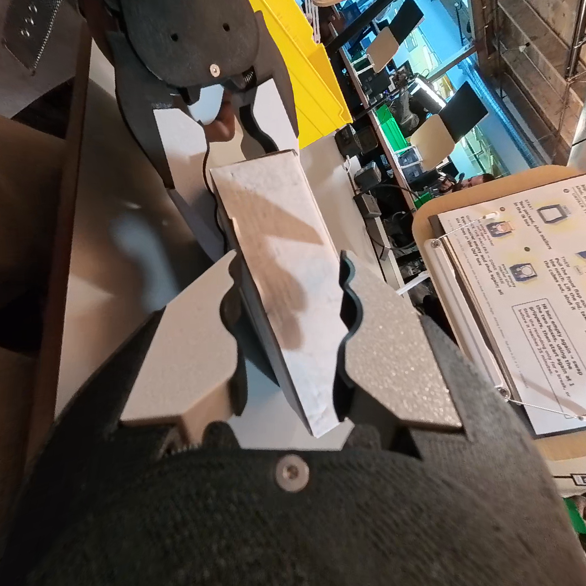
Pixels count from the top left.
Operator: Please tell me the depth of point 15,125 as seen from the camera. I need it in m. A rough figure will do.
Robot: 0.24 m
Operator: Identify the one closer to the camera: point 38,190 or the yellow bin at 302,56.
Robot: Point 38,190
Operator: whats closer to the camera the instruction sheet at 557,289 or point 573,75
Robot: The instruction sheet at 557,289
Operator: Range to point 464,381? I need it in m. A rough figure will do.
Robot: 0.07 m
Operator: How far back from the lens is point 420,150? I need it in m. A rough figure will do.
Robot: 1.98 m
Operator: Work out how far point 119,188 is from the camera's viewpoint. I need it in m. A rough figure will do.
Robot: 0.19 m
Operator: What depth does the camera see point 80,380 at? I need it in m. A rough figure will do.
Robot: 0.14 m
